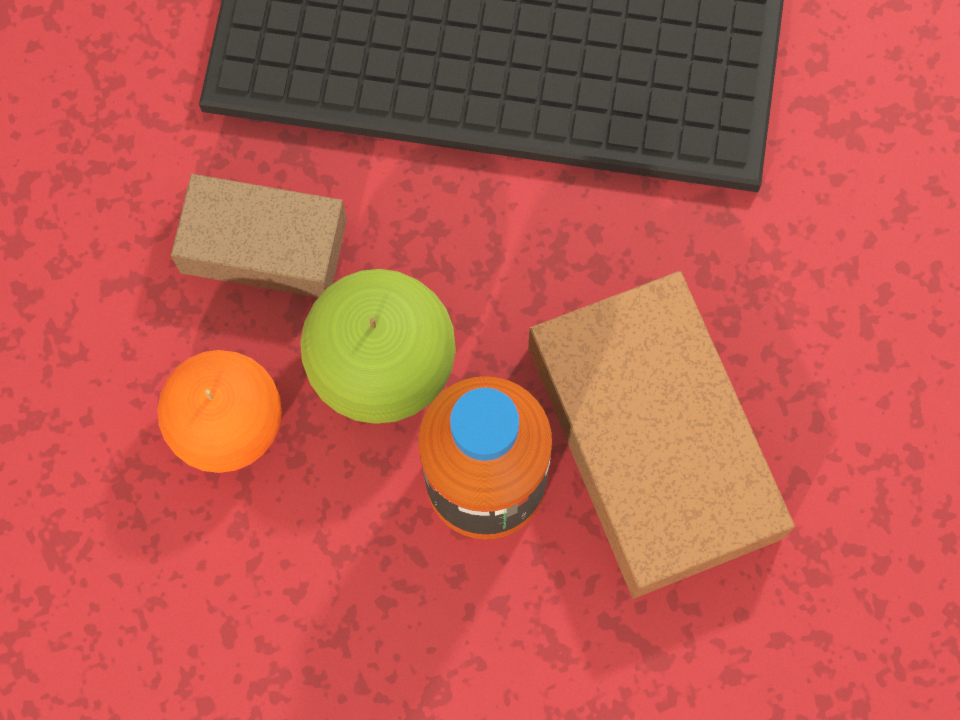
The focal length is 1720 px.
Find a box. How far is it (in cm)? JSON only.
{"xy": [658, 434], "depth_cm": 83.8}
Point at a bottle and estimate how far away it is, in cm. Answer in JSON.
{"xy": [485, 456], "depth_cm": 74.8}
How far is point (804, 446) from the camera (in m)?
0.875
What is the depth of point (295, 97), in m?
0.910
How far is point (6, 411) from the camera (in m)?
0.883
